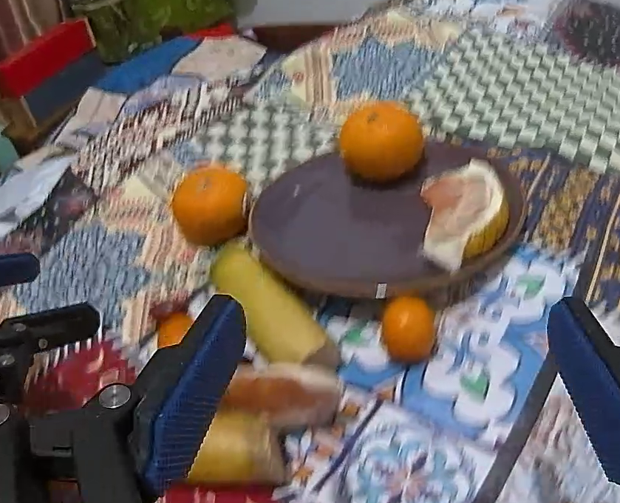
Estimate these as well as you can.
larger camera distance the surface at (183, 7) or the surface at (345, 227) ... the surface at (183, 7)
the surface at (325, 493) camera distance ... 8 inches
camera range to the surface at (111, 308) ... 12 inches
